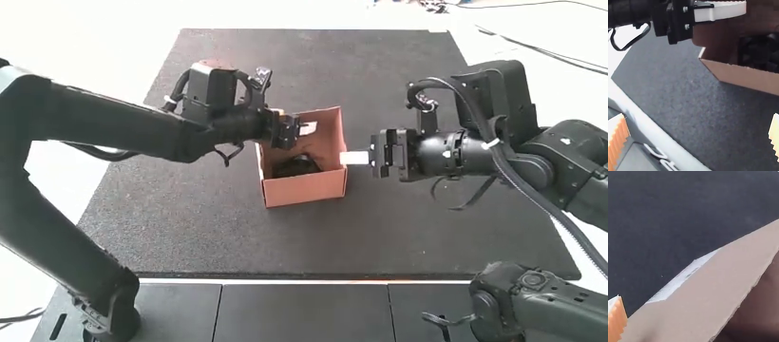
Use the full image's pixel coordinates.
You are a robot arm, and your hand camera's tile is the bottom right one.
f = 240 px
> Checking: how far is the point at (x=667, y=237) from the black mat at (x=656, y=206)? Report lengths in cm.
About 8.2 cm apart.
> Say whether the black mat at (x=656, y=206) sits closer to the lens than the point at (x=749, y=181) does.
yes
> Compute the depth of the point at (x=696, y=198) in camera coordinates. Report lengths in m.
It's about 0.466 m away.
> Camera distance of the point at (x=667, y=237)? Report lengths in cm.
38.2 cm, roughly.
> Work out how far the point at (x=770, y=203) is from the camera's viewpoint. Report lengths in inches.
The camera is 19.7 in from the point at (x=770, y=203).
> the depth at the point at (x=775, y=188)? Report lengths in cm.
Looks like 55.3 cm.
